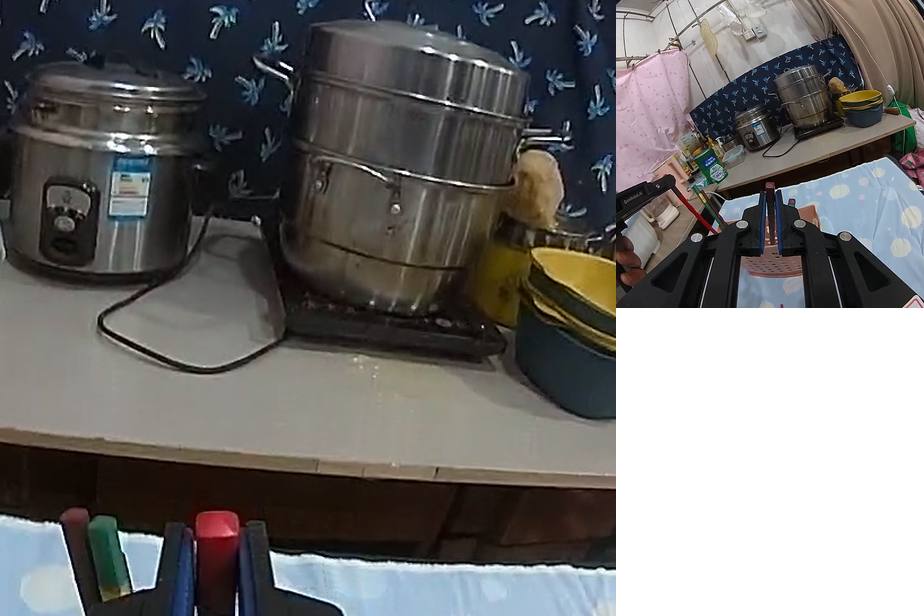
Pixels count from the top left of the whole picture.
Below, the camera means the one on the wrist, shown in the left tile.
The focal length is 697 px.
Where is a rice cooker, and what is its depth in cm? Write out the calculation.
Position in the image: (100, 191)
Edge pixels: (99, 281), (110, 63)
Size in pixels = √((110 − 99)² + (281 − 63)²) = 218 px
Physical size ≈ 26.5 cm
Distance = focal length × physical size / size in pixels = 697 × 26.5 / 218 = 84.7 cm
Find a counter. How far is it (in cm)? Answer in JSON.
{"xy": [213, 408], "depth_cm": 65.4}
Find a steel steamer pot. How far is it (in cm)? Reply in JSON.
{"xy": [404, 169], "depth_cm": 70.6}
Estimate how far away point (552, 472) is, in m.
0.635
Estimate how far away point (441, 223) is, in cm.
73.7
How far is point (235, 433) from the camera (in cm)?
62.5
